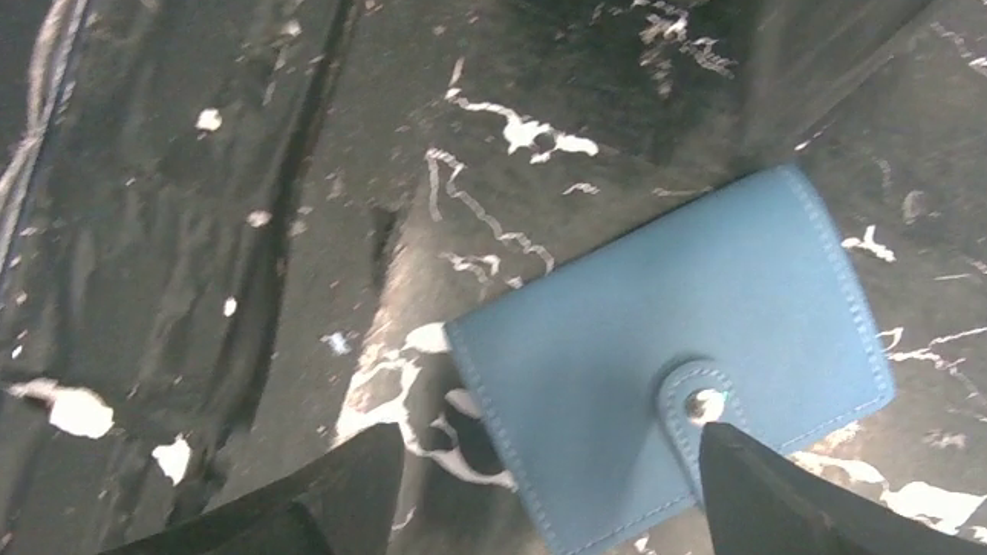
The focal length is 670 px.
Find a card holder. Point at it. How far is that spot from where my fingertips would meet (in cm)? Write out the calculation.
Where the fingertips would meet: pixel (549, 435), depth: about 14.9 cm
Card holder: pixel (674, 360), depth: about 17.1 cm
Forward = object depth - fingertip depth = 17.1 - 14.9 = 2.2 cm
Right of the fingertips: about 3.2 cm
Down from the fingertips: about -1.7 cm
Distance = sqrt(forward^2 + right^2 + down^2) = sqrt(2.2^2 + 3.2^2 + (-1.7)^2) = 4.2 cm
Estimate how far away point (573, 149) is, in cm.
19.0
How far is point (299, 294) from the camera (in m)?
0.193
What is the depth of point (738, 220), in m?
0.174
